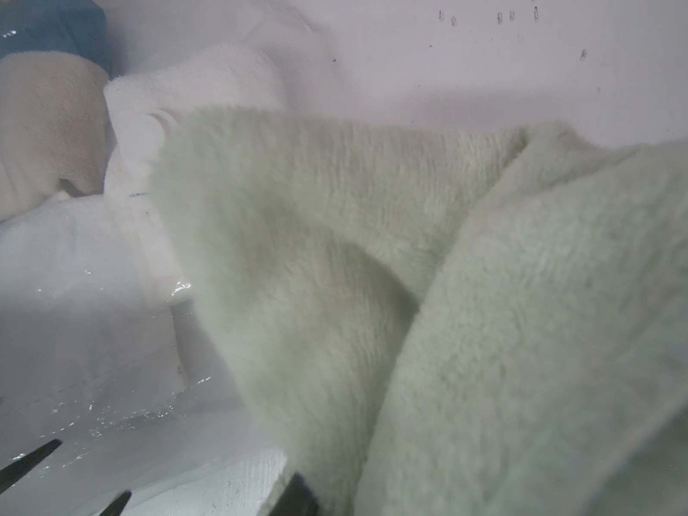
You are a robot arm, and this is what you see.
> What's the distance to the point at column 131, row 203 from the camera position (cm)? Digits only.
24.5
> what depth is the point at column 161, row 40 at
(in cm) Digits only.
29.0
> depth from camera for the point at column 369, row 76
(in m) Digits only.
0.257
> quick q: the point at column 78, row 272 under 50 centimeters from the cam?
Yes.
